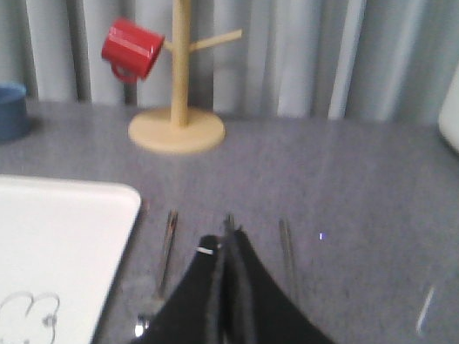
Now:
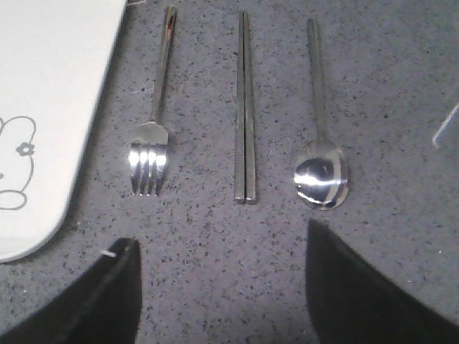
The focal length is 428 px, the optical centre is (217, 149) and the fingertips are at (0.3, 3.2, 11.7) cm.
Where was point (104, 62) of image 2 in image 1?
[119, 251]
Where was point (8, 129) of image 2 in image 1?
[36, 304]
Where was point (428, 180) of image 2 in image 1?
out of view
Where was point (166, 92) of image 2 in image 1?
[167, 275]
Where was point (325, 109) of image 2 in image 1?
[297, 287]
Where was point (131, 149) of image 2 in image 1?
[137, 320]
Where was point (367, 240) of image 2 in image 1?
out of view
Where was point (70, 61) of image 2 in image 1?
[92, 251]
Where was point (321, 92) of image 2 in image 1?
[293, 274]
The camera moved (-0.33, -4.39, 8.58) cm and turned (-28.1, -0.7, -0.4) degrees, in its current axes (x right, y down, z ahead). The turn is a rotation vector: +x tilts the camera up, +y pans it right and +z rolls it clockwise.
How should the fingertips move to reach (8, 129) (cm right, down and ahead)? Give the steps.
Same point in image 1: (36, 304)
Lens distortion: small
With the camera's turn undone = (36, 304) rotated by (28.1, 0.7, 0.4) degrees = (51, 86)
Shift in x = 51 - 8 = 43 px
Pixels from centre = 51 - 217 = -166 px
Depth = (focal length · move right - pixels from centre · move ahead) / shift = (428 · (-0.33) - (-166) · 8.58) / 43 = (-141.24 - (-1424.28)) / 43 = 1283.04 / 43 = 29.8 cm
Right of the camera ≈ -14.4 cm
Down from the camera ≈ -1.4 cm
Offset = (right, down, depth) - fingertips = (-14.4, -1.4, 29.8) - (0.3, 3.2, 11.7) = (-14.7, -4.6, 18.1) cm
Between the fingers? no
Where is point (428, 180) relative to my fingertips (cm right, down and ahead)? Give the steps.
Same point in image 1: out of view, so can't triangulate
Depth ≈ 29.2 cm
Right of the camera ≈ 14.2 cm
Down from the camera ≈ 2.1 cm
Offset = (right, down, depth) - fingertips = (14.2, 2.1, 29.2) - (0.3, 3.2, 11.7) = (13.9, -1.1, 17.5) cm
Between the fingers? no
